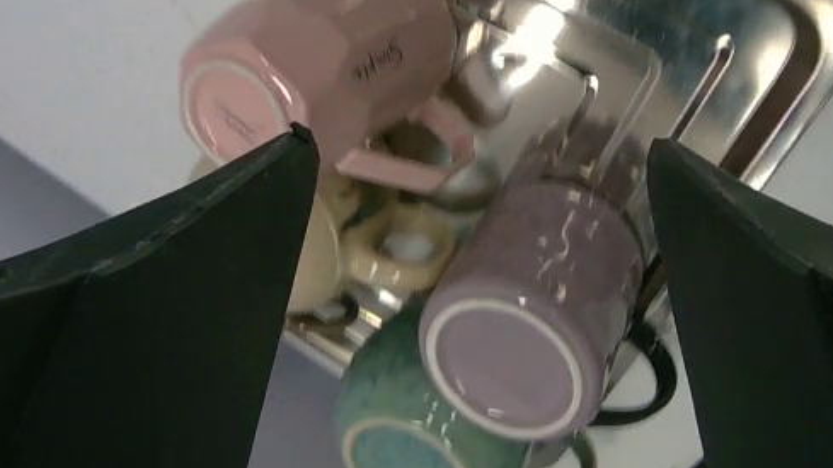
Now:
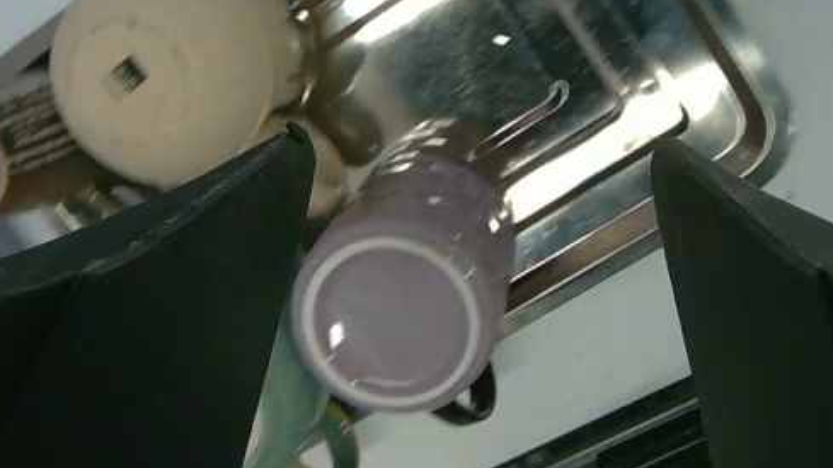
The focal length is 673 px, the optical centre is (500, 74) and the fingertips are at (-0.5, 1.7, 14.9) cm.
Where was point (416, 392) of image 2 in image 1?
[547, 422]
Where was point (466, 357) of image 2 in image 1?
[574, 385]
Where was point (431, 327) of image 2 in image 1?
[537, 368]
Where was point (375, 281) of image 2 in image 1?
[472, 338]
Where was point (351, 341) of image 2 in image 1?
[474, 382]
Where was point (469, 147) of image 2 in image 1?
[557, 151]
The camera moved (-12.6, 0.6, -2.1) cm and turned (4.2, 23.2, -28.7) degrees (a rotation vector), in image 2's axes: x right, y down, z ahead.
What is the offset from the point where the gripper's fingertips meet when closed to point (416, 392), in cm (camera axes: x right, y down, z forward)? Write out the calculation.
Same point in image 1: (547, 422)
Lens distortion: small
Corrected for the turn = (547, 422) rotated by (-4.2, -23.2, 28.7) degrees = (50, 433)
Parallax in x = 50 - 416 = -366 px
Pixels from centre = 50 - 500 = -450 px
Depth = (focal length * move right - pixels from centre * move ahead) / parallax = (673 * (-12.6) - (-450) * (-2.1)) / (-366) = (-8479.8 - 945) / (-366) = -9424.8 / (-366) = 25.8 cm
Right of the camera: about -3.2 cm
Down from the camera: about 12.3 cm
From the fingertips = (right, down, depth) - fingertips = (-3.2, 12.3, 25.8) - (-0.5, 1.7, 14.9) = (-2.7, 10.6, 10.9) cm
Between the fingers? no
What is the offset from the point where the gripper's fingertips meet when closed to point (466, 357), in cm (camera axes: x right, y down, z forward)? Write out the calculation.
Same point in image 1: (574, 385)
Lens distortion: small
Corrected for the turn = (574, 385) rotated by (-4.2, -23.2, 28.7) degrees = (106, 401)
Parallax in x = 106 - 466 = -360 px
Pixels from centre = 106 - 500 = -394 px
Depth = (focal length * move right - pixels from centre * move ahead) / parallax = (673 * (-12.6) - (-394) * (-2.1)) / (-360) = (-8479.8 - 827.4) / (-360) = -9307.2 / (-360) = 25.9 cm
Right of the camera = (x - centre x) * depth / focal length = (466 - 500) * 25.9 / 673 = -1.3 cm
Down from the camera = (y - centre y) * depth / focal length = (357 - 74) * 25.9 / 673 = 10.9 cm
From the fingertips = (right, down, depth) - fingertips = (-1.3, 10.9, 25.9) - (-0.5, 1.7, 14.9) = (-0.8, 9.2, 11.0) cm
Between the fingers? no
